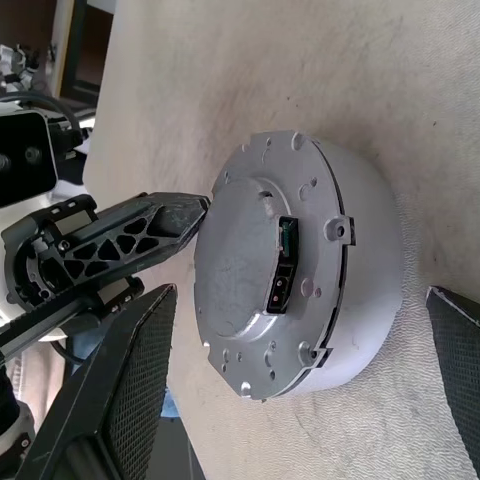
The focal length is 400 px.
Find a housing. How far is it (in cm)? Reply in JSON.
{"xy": [358, 289], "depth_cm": 10.3}
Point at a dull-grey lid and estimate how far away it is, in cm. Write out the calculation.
Location: (249, 270)
Opposite edges: (265, 397), (273, 132)
Apparent span = √((273 − 265)² + (397 − 132)²) = 265 px
True span ≈ 8.2 cm
Distance from the camera = focal length × true span ÷ apparent span = 400 × 8.2 ÷ 265 = 12.4 cm
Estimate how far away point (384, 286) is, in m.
0.112
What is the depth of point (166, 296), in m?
0.095
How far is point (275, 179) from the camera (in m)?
0.122
